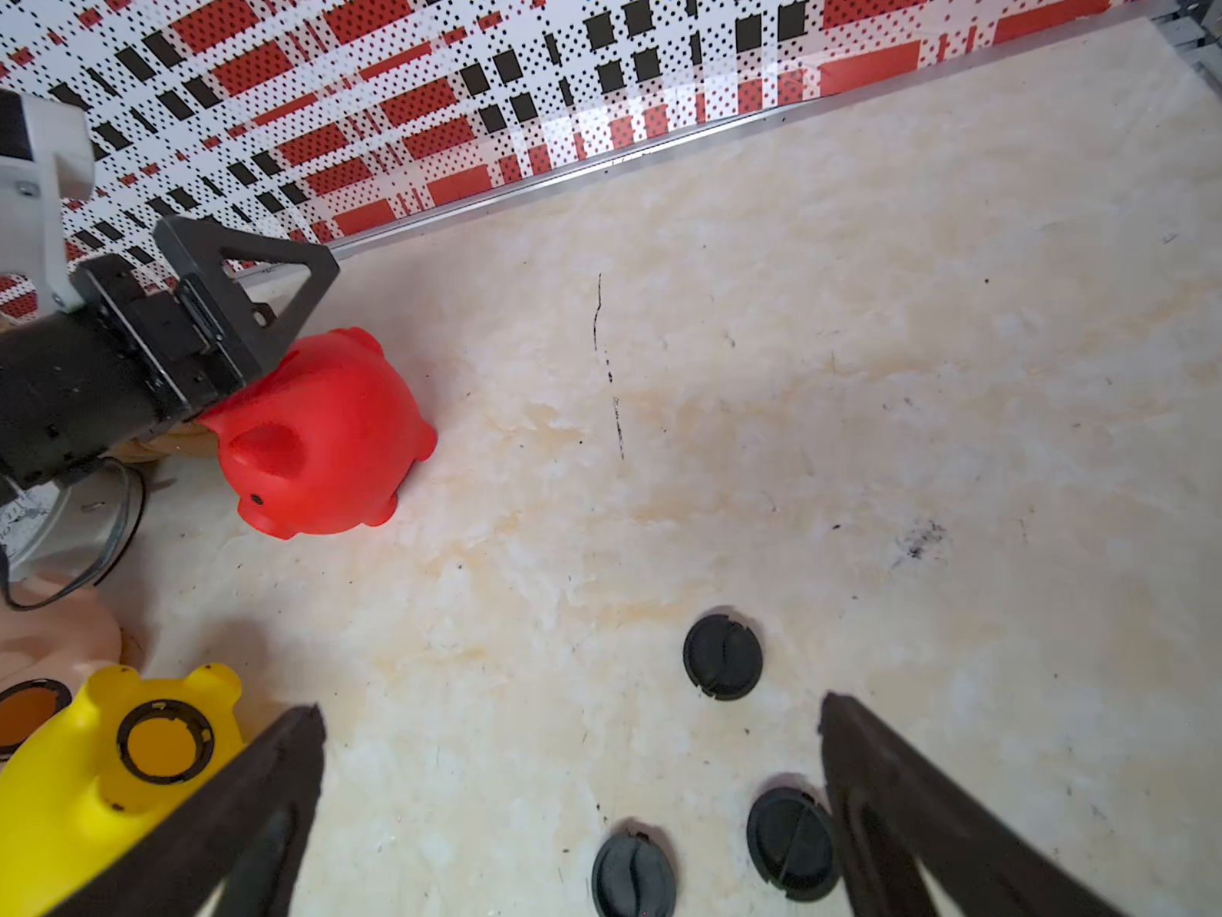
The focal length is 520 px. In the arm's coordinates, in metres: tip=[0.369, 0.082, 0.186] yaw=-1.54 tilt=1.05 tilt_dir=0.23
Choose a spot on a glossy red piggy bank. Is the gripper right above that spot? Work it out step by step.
Glossy red piggy bank: at (322, 433)
Where the gripper would land: (689, 779)
Offset right in the image ≈ -0.170 m
Offset up in the image ≈ 0.151 m
Image right, in the arm's axes = (cos(yaw), sin(yaw)) = (cos(-1.54), sin(-1.54)) = (0.031, -1.000)
Image up, in the arm's axes = (-sin(yaw), cos(yaw)) = (1.000, 0.031)
Move = offset right * image right + offset up * image up = -0.170 * (0.031, -1.000) + 0.151 * (1.000, 0.031) = (0.146, 0.175) m
Goal = tip + move = (0.369, 0.082) + (0.146, 0.175) = (0.515, 0.257) m
Distance to move = sqrt(0.146^2 + 0.175^2) = 0.228 m
Lined up (within 0.02 m)? 0.228 >= 0.02, so no
